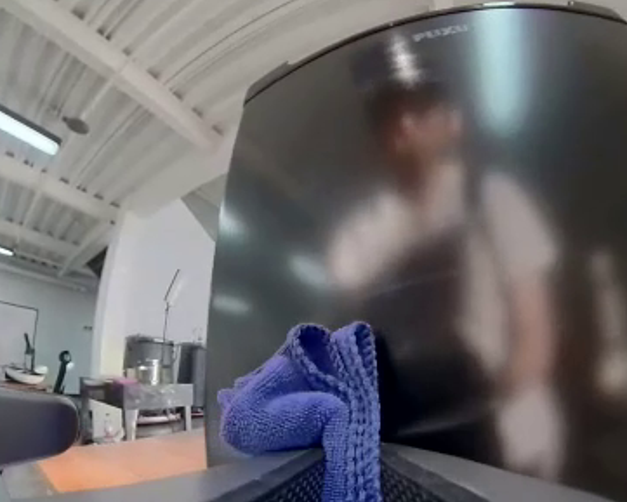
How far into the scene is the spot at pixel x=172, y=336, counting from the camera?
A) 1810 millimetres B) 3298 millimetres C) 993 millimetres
B) 3298 millimetres
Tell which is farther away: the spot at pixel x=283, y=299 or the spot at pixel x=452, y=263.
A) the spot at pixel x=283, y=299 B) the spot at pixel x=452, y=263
A) the spot at pixel x=283, y=299
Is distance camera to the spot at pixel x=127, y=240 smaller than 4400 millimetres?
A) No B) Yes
B) Yes
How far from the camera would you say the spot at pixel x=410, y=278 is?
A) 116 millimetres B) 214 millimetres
A) 116 millimetres
